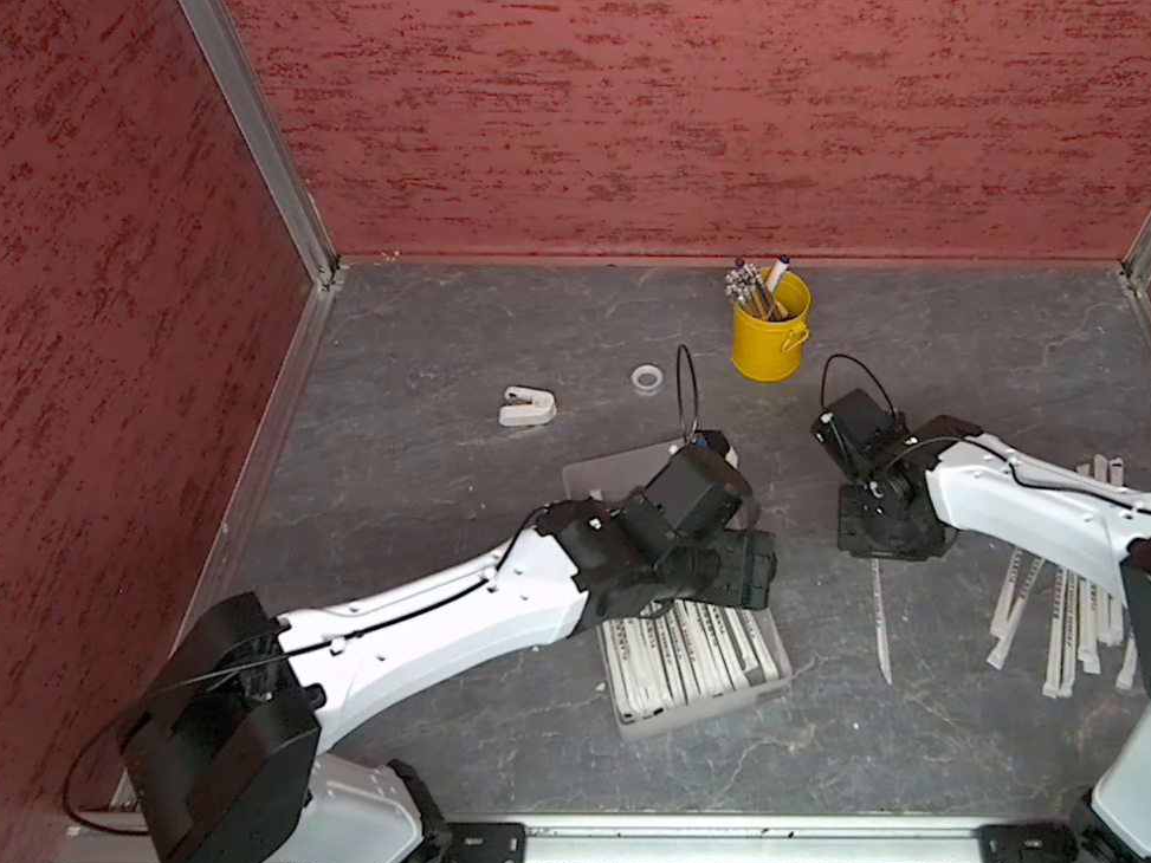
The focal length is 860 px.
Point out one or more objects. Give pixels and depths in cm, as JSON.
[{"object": "white plastic clip", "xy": [522, 407], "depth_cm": 105.4}, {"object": "yellow metal cup", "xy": [764, 348], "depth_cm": 106.0}]
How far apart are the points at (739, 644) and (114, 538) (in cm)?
62.3
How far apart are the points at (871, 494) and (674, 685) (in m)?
0.319
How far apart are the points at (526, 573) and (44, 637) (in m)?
0.503
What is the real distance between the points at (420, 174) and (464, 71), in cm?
18.3
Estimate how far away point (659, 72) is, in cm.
102.4
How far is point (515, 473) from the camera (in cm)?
102.2
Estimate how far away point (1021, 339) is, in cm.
115.6
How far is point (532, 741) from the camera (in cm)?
82.9
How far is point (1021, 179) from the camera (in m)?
1.161
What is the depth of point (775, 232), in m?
1.239
